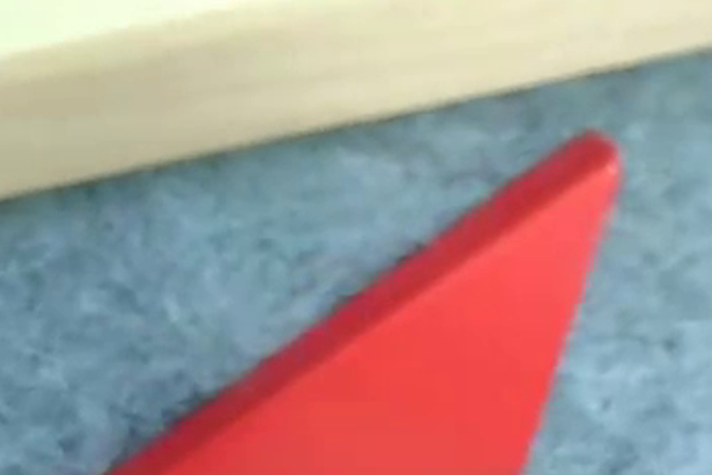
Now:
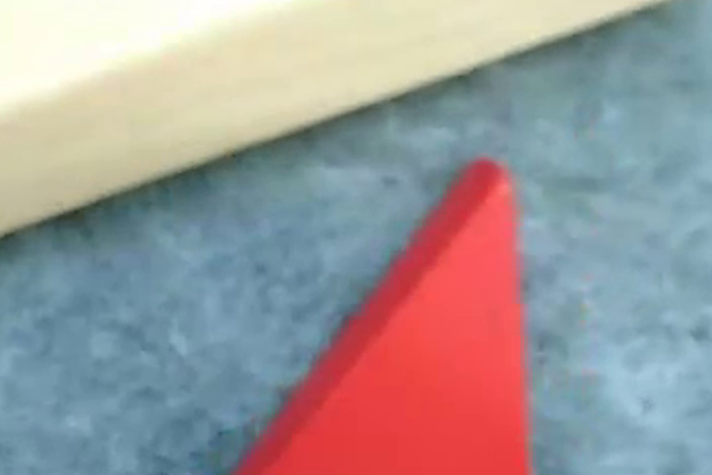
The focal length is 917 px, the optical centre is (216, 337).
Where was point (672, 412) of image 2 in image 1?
[627, 413]
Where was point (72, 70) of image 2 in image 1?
[103, 22]
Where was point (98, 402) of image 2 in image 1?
[77, 359]
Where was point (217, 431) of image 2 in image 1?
[193, 392]
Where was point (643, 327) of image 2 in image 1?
[620, 335]
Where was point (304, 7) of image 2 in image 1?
out of view
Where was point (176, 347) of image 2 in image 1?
[167, 311]
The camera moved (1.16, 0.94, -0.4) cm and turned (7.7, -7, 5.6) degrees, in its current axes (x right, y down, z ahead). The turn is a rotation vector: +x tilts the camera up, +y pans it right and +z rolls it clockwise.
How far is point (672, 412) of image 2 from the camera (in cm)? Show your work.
Match in image 1: (627, 413)
Lens distortion: small
With the camera's turn undone = (627, 413) rotated by (-7.7, 7, -5.6) degrees = (792, 498)
Disparity in x = 792 - 672 = 120 px
Pixels from centre = 792 - 216 = 576 px
Depth = (focal length * move right - pixels from centre * move ahead) / disparity = (917 * 1.16 - 576 * (-0.4)) / 120 = (1063.72 - (-230.4)) / 120 = 1294.12 / 120 = 10.8 cm
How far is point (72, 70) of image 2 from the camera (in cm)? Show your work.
Match in image 1: (103, 22)
Lens distortion: small
With the camera's turn undone = (103, 22) rotated by (-7.7, 7, -5.6) degrees = (195, 163)
Disparity in x = 195 - 72 = 123 px
Pixels from centre = 195 - 216 = -21 px
Depth = (focal length * move right - pixels from centre * move ahead) / disparity = (917 * 1.16 - (-21) * (-0.4)) / 123 = (1063.72 - 8.4) / 123 = 1055.32 / 123 = 8.6 cm
